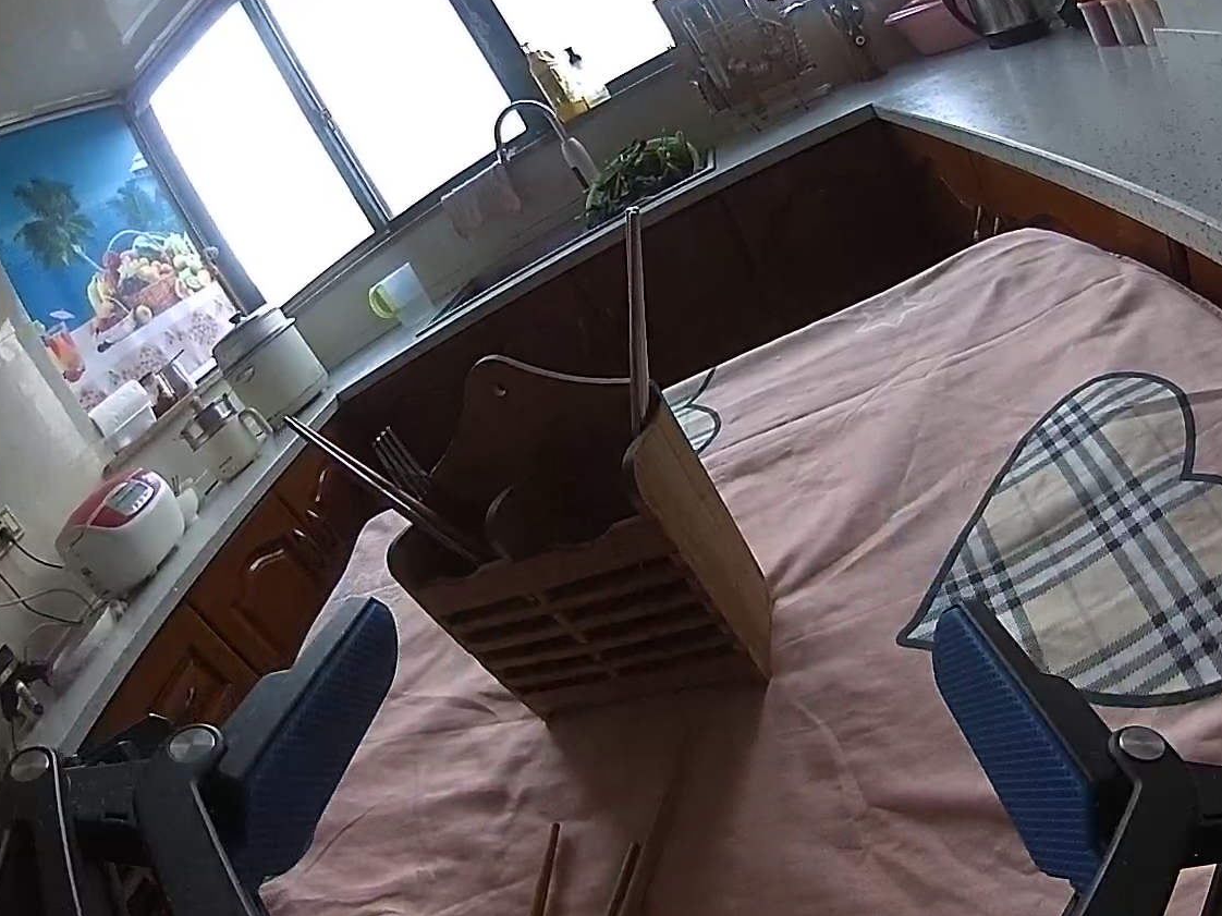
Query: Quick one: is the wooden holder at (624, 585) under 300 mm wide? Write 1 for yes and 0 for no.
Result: 1
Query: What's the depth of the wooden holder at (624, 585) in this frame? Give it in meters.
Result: Depth: 0.282 m.
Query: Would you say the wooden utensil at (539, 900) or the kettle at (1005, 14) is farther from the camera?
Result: The kettle, by depth.
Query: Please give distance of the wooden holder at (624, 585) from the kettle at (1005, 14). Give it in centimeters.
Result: About 134.7 cm apart.
